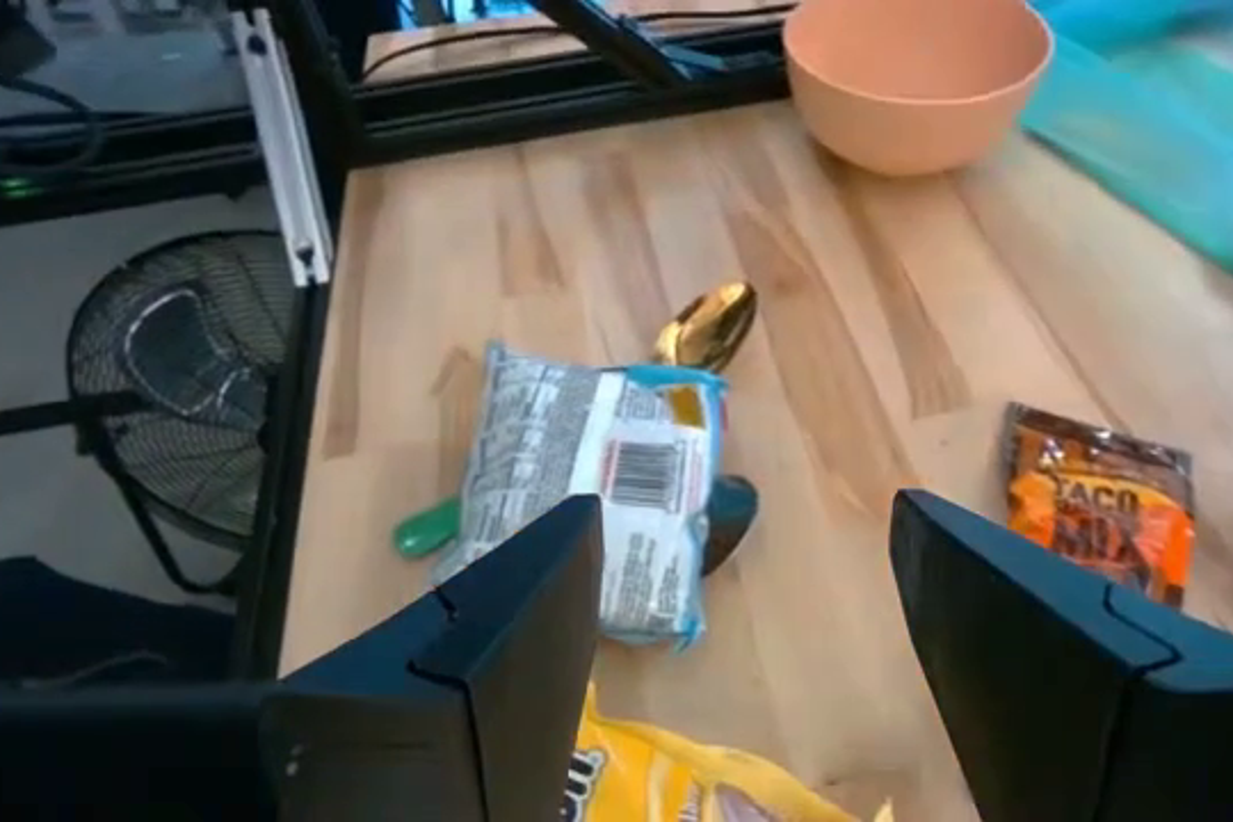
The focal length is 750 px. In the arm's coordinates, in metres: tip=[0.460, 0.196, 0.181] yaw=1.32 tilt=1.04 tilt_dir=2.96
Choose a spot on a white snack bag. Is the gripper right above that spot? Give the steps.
White snack bag: at (608, 432)
Going straight down, the gripper lands at: (789, 781)
Gap right in the picture ≈ -0.061 m
Gap up in the picture ≈ 0.120 m
Picture right, in the arm's axes = (cos(yaw), sin(yaw)) = (cos(1.32), sin(1.32)) = (0.248, 0.969)
Picture up, in the arm's axes = (-sin(yaw), cos(yaw)) = (-0.969, 0.248)
Move = gap right * picture right + gap up * picture up = -0.061 * (0.248, 0.969) + 0.120 * (-0.969, 0.248) = (-0.131, -0.029) m
Target = tip + move = (0.460, 0.196) + (-0.131, -0.029) = (0.329, 0.167) m
Distance to move = sqrt((-0.131)^2 + (-0.029)^2) = 0.134 m
Lined up (within 0.02 m)? 0.134 >= 0.02, so no
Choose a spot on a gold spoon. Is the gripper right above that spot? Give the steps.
Gold spoon: at (699, 341)
Going straight down, the gripper lands at: (789, 781)
Gap right in the picture ≈ -0.028 m
Gap up in the picture ≈ 0.193 m
Picture right, in the arm's axes = (cos(yaw), sin(yaw)) = (cos(1.32), sin(1.32)) = (0.248, 0.969)
Picture up, in the arm's axes = (-sin(yaw), cos(yaw)) = (-0.969, 0.248)
Move = gap right * picture right + gap up * picture up = -0.028 * (0.248, 0.969) + 0.193 * (-0.969, 0.248) = (-0.194, 0.021) m
Target = tip + move = (0.460, 0.196) + (-0.194, 0.021) = (0.266, 0.217) m
Distance to move = sqrt((-0.194)^2 + 0.021^2) = 0.195 m
Lined up (within 0.02 m)? 0.195 >= 0.02, so no
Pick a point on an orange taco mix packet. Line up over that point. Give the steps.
Orange taco mix packet: at (1099, 489)
Going straight down, the gripper lands at: (789, 781)
Gap right in the picture ≈ 0.136 m
Gap up in the picture ≈ 0.111 m
Picture right, in the arm's axes = (cos(yaw), sin(yaw)) = (cos(1.32), sin(1.32)) = (0.248, 0.969)
Picture up, in the arm's axes = (-sin(yaw), cos(yaw)) = (-0.969, 0.248)
Move = gap right * picture right + gap up * picture up = 0.136 * (0.248, 0.969) + 0.111 * (-0.969, 0.248) = (-0.074, 0.159) m
Target = tip + move = (0.460, 0.196) + (-0.074, 0.159) = (0.386, 0.355) m
Distance to move = sqrt((-0.074)^2 + 0.159^2) = 0.175 m
Lined up before the move (within 0.02 m)? 0.175 >= 0.02, so no
